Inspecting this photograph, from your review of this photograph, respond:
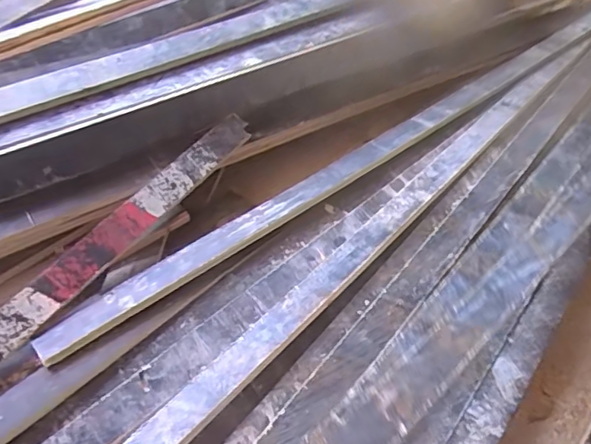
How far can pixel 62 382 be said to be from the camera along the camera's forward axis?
632 millimetres

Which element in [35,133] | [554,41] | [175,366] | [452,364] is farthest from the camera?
[554,41]

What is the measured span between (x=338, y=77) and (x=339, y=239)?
34.8cm

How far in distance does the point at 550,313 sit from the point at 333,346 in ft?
1.078

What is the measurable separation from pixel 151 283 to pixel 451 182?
499 millimetres

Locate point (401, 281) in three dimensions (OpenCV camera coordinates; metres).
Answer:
(0.148, 0.082, 0.734)

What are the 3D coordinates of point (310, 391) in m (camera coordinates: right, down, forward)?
(0.018, 0.198, 0.623)

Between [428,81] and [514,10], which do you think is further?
[514,10]

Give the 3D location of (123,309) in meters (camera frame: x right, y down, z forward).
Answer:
(-0.218, 0.111, 0.685)

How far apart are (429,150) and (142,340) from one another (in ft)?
1.882

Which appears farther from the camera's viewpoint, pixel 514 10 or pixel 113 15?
pixel 514 10

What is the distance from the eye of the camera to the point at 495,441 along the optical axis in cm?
62.8

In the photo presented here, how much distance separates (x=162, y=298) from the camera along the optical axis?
0.706 meters

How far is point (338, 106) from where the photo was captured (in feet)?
3.205

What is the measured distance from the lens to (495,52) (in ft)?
3.661

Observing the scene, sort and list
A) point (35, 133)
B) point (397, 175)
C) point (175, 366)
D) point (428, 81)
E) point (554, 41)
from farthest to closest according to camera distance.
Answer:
point (554, 41)
point (428, 81)
point (397, 175)
point (35, 133)
point (175, 366)

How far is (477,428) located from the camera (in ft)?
2.087

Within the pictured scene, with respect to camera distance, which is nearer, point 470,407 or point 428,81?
point 470,407

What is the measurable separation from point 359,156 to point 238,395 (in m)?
0.447

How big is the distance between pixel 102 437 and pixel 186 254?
10.12 inches

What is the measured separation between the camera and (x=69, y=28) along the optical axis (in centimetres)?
103.5

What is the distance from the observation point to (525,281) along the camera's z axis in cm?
63.6

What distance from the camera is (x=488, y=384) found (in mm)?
676
